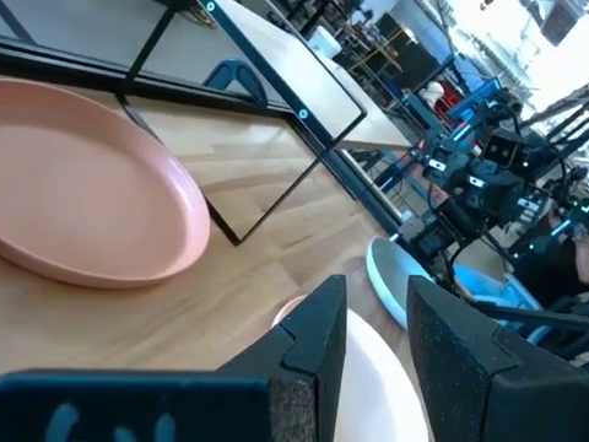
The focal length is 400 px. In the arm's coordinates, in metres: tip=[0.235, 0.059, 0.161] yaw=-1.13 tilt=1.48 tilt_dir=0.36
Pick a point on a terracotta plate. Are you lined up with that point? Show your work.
Terracotta plate: at (76, 197)
Where the gripper would land, going straight down: below the image
Gap right in the image: about -0.121 m
Gap up in the image: about 0.175 m
Image right, in the arm's axes = (cos(yaw), sin(yaw)) = (cos(-1.13), sin(-1.13)) = (0.427, -0.904)
Image up, in the arm's axes = (-sin(yaw), cos(yaw)) = (0.904, 0.427)
Move = gap right * image right + gap up * image up = -0.121 * (0.427, -0.904) + 0.175 * (0.904, 0.427) = (0.107, 0.184) m
Target = tip + move = (0.235, 0.059) + (0.107, 0.184) = (0.342, 0.243) m
Distance to move = sqrt(0.107^2 + 0.184^2) = 0.213 m
Lined up (within 0.02 m)? 0.213 >= 0.02, so no
